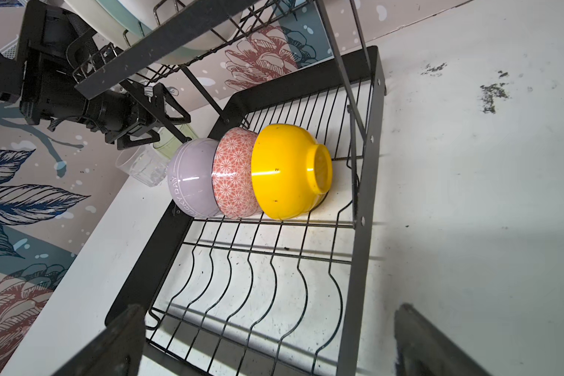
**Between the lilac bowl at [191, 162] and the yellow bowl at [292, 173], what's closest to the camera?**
Should be the yellow bowl.

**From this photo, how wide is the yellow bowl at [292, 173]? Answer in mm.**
Roughly 93 millimetres.

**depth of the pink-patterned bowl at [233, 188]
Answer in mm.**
That's 289 millimetres.

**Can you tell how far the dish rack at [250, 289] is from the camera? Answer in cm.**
Looks like 28.7 centimetres.

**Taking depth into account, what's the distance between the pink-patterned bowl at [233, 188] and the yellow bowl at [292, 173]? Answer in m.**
Estimated: 0.076 metres.

